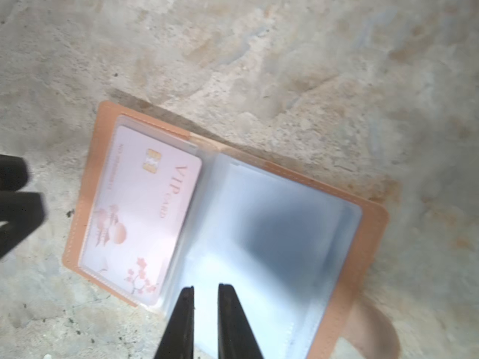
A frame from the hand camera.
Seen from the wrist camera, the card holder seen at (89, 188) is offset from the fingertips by 76 mm to the left.
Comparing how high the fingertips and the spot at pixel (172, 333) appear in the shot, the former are higher.
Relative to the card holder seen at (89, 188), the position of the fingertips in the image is lower.
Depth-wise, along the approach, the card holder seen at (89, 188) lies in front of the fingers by 81 mm.
